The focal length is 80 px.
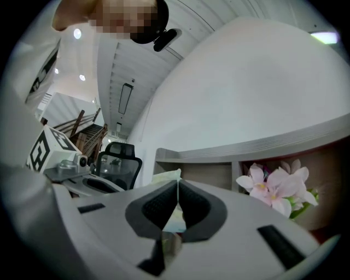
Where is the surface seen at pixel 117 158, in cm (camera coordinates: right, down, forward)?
(-69.3, 22.6, 81.3)

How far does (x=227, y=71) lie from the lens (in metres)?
0.326

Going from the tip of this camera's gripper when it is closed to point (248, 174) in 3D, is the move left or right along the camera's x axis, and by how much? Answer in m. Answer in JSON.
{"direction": "right", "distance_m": 0.124}

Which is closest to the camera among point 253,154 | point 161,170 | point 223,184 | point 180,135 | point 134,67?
point 253,154

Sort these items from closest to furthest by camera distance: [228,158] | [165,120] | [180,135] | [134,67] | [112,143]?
[228,158]
[180,135]
[165,120]
[112,143]
[134,67]

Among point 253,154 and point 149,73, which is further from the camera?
point 149,73

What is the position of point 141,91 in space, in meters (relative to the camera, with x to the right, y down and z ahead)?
(-0.925, -1.219, 1.837)

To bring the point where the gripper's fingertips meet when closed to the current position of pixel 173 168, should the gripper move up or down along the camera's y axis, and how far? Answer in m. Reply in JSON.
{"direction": "down", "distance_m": 0.094}

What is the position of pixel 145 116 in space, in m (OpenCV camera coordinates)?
(-0.656, -0.453, 1.607)

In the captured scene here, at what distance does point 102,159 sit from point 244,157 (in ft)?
3.815

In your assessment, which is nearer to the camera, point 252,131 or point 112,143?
point 252,131

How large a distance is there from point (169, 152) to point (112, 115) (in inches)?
148.98

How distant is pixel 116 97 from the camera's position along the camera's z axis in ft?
6.518

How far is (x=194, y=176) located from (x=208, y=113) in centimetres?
29.6

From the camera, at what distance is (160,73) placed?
1394 mm

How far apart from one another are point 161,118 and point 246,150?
774mm

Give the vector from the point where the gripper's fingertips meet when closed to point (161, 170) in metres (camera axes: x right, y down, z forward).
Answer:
(-0.064, 0.091, 0.243)

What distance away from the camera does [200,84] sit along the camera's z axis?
481 millimetres

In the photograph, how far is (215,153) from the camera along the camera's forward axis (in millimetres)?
272

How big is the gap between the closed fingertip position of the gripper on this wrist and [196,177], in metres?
0.253

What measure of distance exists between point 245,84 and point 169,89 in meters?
0.919

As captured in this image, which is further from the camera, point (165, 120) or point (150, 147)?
point (150, 147)

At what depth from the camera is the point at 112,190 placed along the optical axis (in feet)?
0.335

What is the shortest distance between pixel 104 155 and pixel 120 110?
1856mm

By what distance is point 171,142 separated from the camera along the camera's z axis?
0.538m

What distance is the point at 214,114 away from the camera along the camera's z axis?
1.115 ft

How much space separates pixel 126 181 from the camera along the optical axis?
0.724 meters
